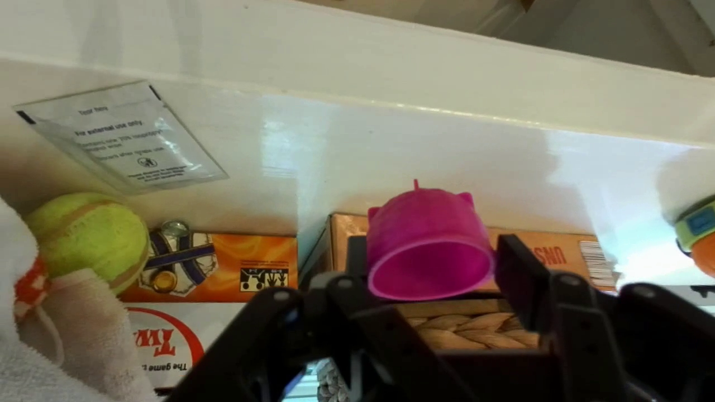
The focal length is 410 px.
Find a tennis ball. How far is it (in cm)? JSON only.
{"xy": [90, 237], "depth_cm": 21.6}
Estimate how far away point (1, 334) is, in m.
0.163
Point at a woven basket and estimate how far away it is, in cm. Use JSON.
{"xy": [474, 329], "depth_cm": 27.9}
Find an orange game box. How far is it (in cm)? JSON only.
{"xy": [223, 268], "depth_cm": 28.8}
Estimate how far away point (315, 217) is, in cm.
29.5
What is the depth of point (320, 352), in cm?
11.8
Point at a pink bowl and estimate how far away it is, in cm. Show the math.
Pixel: (427, 215)
Edges: (366, 241), (488, 238)
Size in pixels = √((488 - 366)² + (241 - 238)²) = 122 px
Physical size ≈ 4.7 cm
Depth = focal length · physical size / size in pixels = 410 · 4.7 / 122 = 15.8 cm
